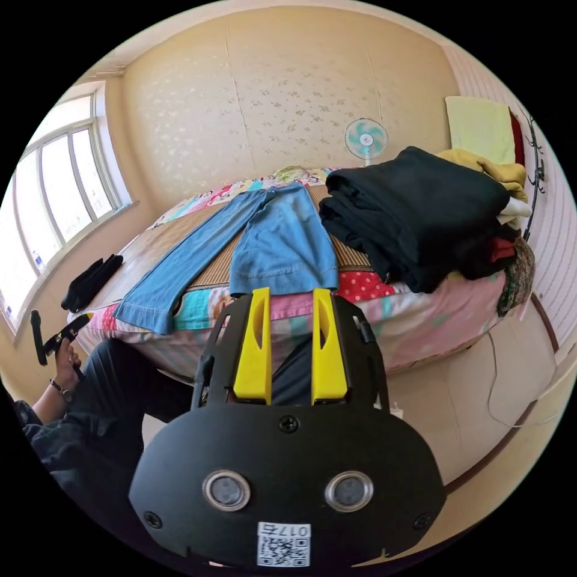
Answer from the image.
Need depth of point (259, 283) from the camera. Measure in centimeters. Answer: 27.1 cm.
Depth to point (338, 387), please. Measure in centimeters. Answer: 6.0 cm.
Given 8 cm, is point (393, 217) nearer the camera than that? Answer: No.
